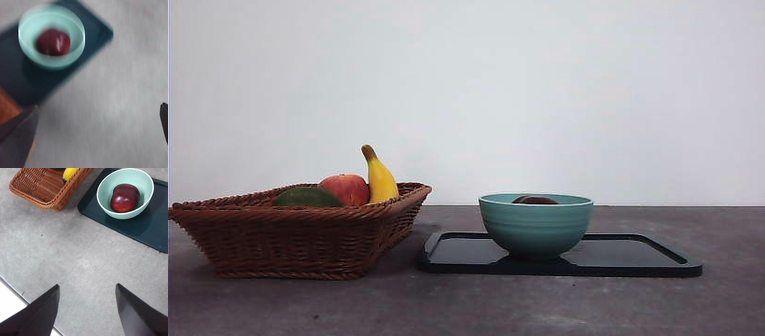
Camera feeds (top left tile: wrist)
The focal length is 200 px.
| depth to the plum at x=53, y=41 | 38cm. |
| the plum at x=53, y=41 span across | 6cm. |
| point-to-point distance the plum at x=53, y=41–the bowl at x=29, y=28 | 6cm. |
